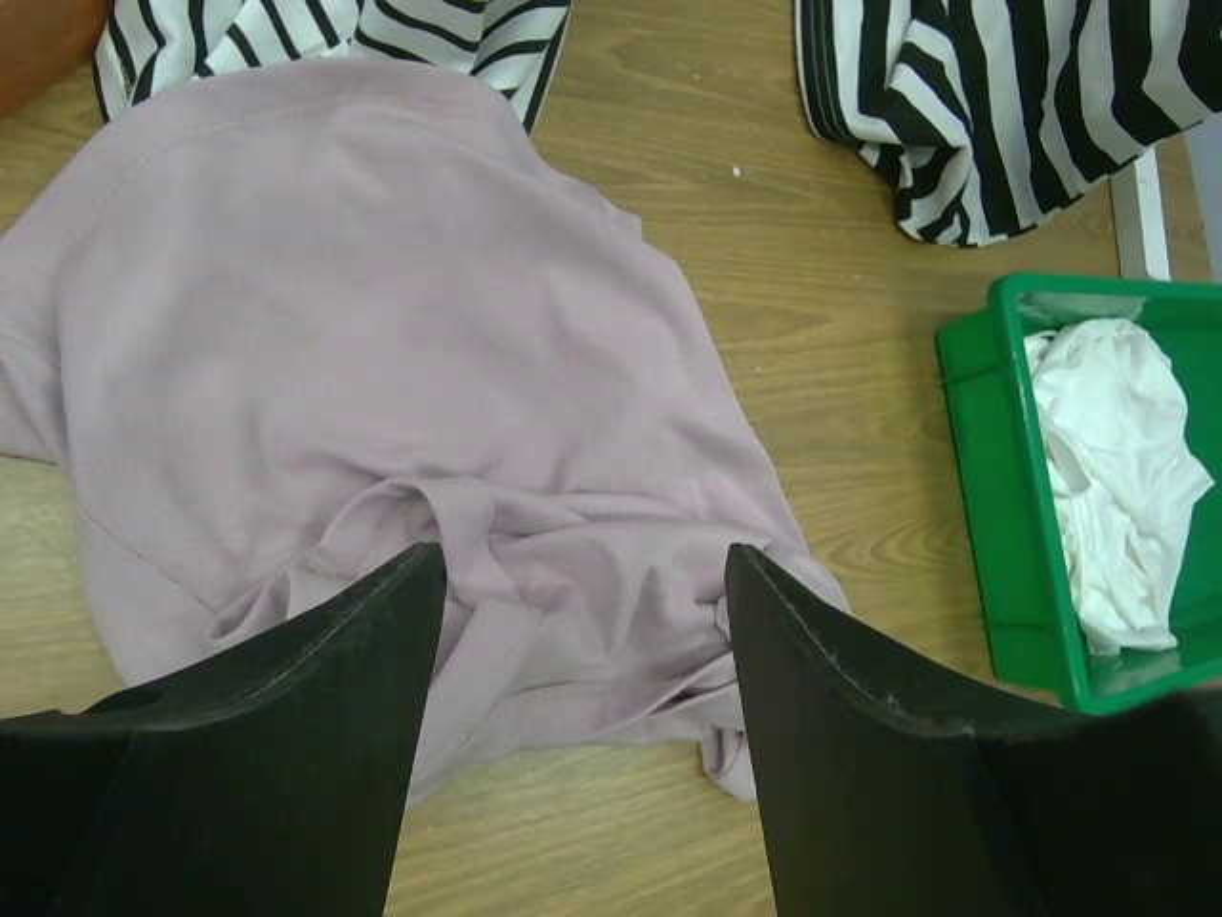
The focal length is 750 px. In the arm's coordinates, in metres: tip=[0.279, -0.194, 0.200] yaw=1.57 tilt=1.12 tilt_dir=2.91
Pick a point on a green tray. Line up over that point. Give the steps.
Green tray: at (974, 459)
Where the gripper would land: (411, 590)
Error right in the picture ~ 0.321 m
Error up in the picture ~ 0.080 m
Picture right, in the arm's axes = (cos(yaw), sin(yaw)) = (cos(1.57), sin(1.57)) = (0.001, 1.000)
Picture up, in the arm's axes = (-sin(yaw), cos(yaw)) = (-1.000, 0.001)
Move = error right * picture right + error up * picture up = 0.321 * (0.001, 1.000) + 0.080 * (-1.000, 0.001) = (-0.080, 0.321) m
Target = tip + move = (0.279, -0.194) + (-0.080, 0.321) = (0.199, 0.127) m
Distance to move = sqrt((-0.080)**2 + 0.321**2) = 0.331 m
Lined up before moving (within 0.02 m)? 0.331 >= 0.02, so no
